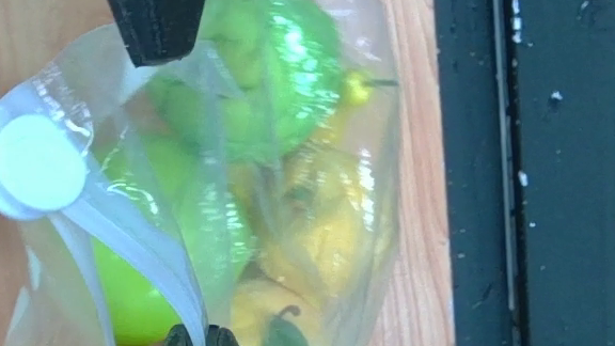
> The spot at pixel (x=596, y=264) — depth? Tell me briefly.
Approximately 38.7 cm.
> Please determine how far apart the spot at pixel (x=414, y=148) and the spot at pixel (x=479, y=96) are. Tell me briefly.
That's roughly 4.5 cm.
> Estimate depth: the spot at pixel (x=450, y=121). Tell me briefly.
38.2 cm or so.
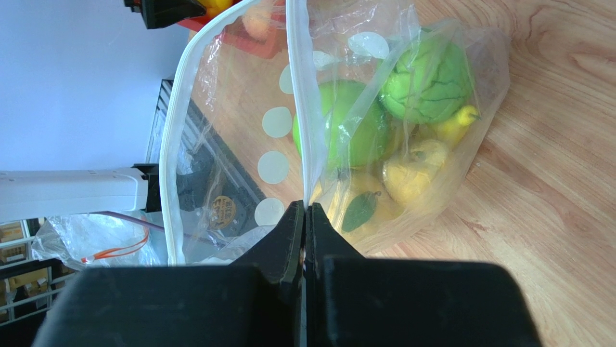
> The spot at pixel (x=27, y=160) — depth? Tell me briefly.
Approximately 65.0 cm.
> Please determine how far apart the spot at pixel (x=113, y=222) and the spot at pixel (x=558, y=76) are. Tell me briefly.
That's roughly 81.9 cm.
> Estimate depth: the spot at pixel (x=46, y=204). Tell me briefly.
38.8 cm or so.
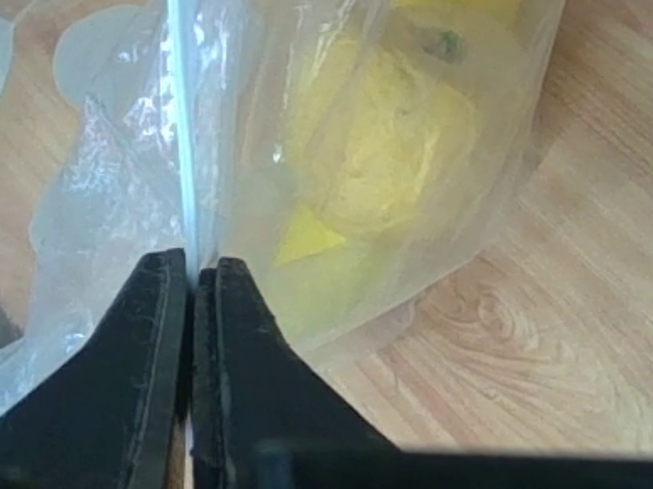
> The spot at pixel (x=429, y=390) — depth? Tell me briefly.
Approximately 36.7 cm.
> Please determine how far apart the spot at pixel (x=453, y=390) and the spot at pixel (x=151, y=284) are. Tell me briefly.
That's roughly 24.4 cm.
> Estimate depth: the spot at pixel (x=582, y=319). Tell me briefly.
33.6 cm or so.
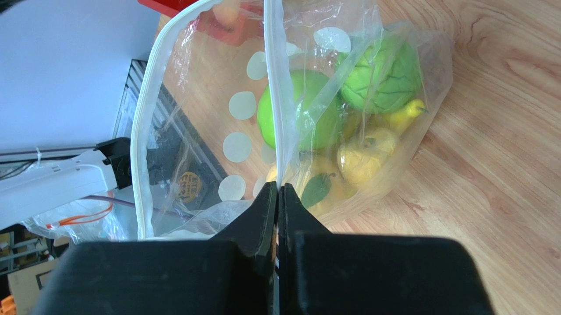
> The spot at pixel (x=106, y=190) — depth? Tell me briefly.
Approximately 46.1 cm.
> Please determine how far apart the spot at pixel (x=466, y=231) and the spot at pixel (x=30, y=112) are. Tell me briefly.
That's roughly 84.4 cm.
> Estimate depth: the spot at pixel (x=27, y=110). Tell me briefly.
62.7 cm or so.
